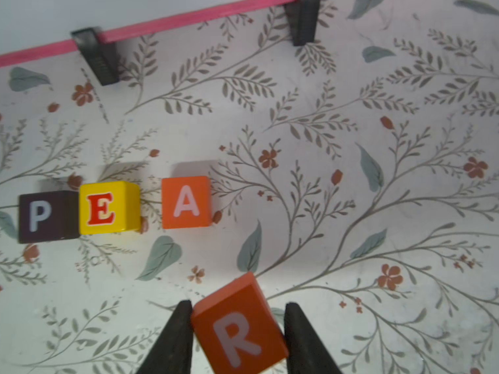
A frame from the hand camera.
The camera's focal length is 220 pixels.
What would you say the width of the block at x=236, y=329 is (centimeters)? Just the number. 3.1
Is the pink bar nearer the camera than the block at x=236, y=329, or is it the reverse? block
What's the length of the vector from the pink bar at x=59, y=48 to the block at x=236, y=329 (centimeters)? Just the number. 18.7
